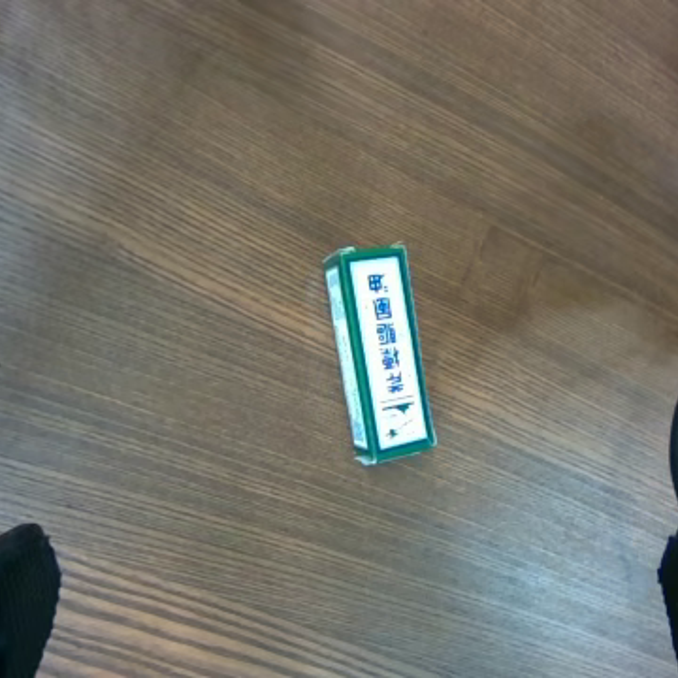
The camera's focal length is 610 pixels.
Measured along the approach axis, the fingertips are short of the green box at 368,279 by 18cm.
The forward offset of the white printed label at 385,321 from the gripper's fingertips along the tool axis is 18cm.
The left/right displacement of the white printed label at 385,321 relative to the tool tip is 1cm to the right.
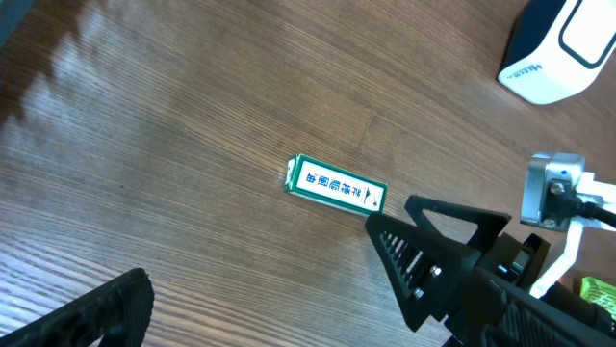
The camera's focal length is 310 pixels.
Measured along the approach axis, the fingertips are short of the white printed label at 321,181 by 17cm.
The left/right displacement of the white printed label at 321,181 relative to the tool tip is 1cm to the right.
